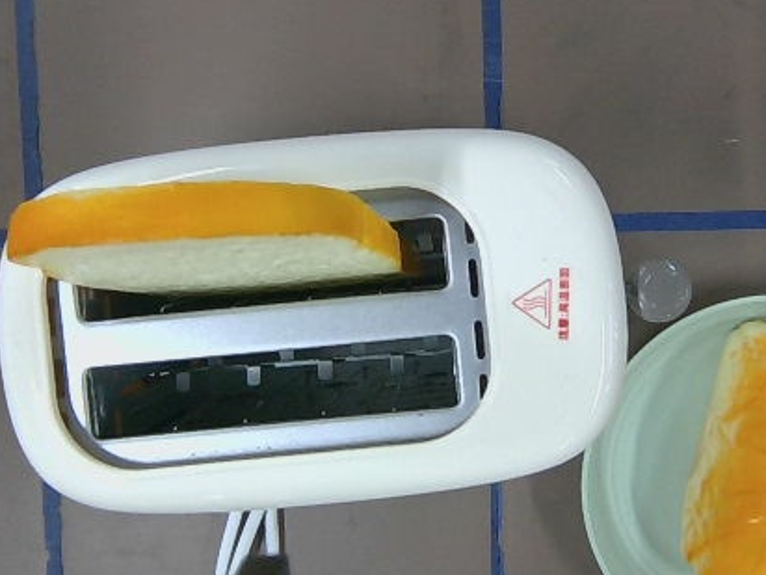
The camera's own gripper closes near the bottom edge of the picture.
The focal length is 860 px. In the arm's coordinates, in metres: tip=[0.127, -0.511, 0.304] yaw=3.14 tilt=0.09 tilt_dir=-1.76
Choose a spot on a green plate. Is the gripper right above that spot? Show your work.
Green plate: pixel (647, 533)
Going straight down, the gripper lands at: (513, 412)
Error right in the image: about 0.079 m
Error up in the image: about -0.101 m
Image right, in the arm's axes = (cos(yaw), sin(yaw)) = (cos(3.14), sin(3.14)) = (-1.000, 0.002)
Image up, in the arm's axes = (-sin(yaw), cos(yaw)) = (-0.002, -1.000)
Move = error right * image right + error up * image up = 0.079 * (-1.000, 0.002) + (-0.101) * (-0.002, -1.000) = (-0.079, 0.101) m
Target = tip + move = (0.127, -0.511) + (-0.079, 0.101) = (0.048, -0.410) m
Length of the move = sqrt((-0.079)^2 + 0.101^2) = 0.128 m
Lined up (within 0.02 m)? 0.128 >= 0.02, so no
